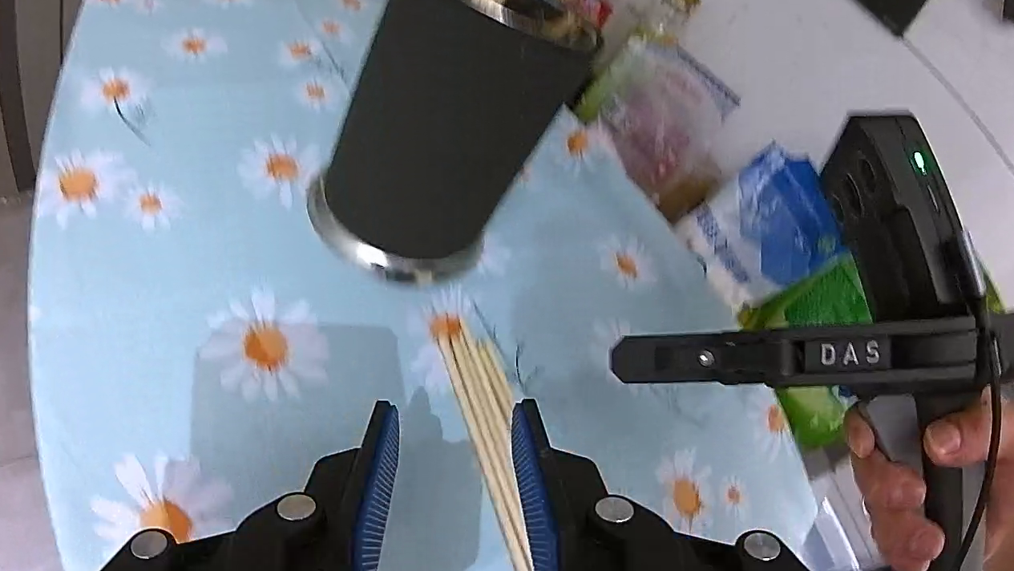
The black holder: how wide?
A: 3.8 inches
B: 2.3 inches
A
